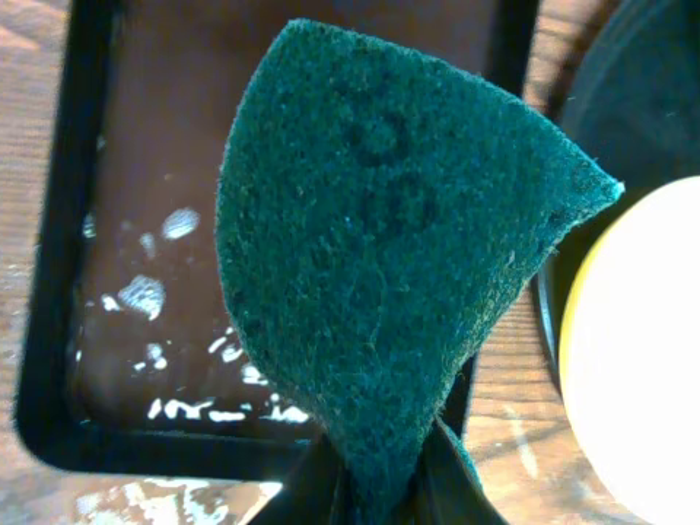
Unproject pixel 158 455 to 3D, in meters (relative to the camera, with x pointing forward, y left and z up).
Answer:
(0.215, 0.085, -0.086)

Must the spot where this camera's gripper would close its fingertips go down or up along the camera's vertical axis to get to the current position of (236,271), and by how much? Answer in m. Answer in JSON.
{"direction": "up", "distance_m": 0.032}

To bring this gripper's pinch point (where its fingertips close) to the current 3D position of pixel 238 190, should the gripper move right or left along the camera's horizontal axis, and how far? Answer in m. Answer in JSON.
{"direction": "left", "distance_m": 0.023}

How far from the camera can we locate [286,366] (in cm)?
7.4

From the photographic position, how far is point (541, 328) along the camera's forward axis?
258 mm

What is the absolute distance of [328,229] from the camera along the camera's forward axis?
0.07 m

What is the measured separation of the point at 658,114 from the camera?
25.5cm

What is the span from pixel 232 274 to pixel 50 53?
204 millimetres

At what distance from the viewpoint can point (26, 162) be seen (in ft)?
0.72

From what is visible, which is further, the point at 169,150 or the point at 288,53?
the point at 169,150

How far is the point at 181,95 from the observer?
0.717 ft

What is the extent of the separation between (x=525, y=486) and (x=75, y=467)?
0.23 meters

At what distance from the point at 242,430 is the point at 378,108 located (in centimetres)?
20.4

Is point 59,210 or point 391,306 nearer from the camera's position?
point 391,306

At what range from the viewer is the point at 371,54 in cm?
7.1

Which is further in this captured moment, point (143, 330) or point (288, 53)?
point (143, 330)

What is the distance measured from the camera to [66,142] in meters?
0.19

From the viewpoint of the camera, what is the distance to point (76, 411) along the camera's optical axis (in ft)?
0.73

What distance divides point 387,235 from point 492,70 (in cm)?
20.3

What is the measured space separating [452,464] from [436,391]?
0.01m

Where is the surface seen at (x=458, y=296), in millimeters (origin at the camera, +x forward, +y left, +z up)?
(70, -16, -5)

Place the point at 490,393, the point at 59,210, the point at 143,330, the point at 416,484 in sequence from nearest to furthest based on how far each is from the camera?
the point at 416,484
the point at 59,210
the point at 143,330
the point at 490,393

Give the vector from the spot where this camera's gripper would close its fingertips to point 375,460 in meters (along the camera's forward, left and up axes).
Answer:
(-0.025, 0.002, 0.005)

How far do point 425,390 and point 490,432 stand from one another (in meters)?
0.22

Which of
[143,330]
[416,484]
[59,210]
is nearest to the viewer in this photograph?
[416,484]

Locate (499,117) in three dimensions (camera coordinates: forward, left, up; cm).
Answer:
(7.0, -2.3, 2.2)

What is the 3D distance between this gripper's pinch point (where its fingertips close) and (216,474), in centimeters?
14.5
